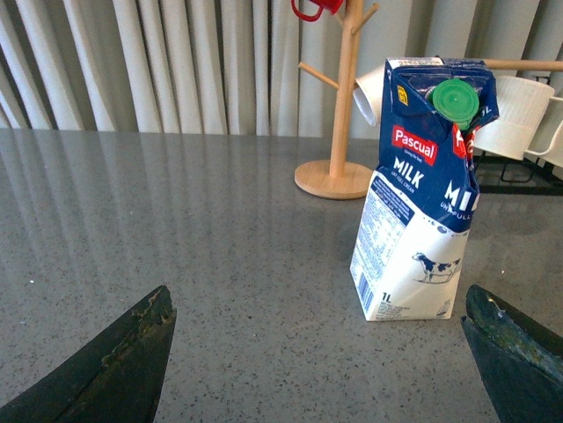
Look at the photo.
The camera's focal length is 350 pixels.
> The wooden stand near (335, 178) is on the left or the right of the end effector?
Right
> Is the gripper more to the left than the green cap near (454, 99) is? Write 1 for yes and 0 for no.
1
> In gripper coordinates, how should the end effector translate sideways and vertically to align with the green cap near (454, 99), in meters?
0.102 m right and 0.023 m up
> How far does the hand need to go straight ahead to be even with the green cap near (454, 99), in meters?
0.153 m
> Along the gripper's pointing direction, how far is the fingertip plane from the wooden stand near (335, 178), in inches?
16.2 in
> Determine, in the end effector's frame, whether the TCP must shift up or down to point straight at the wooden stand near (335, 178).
Down
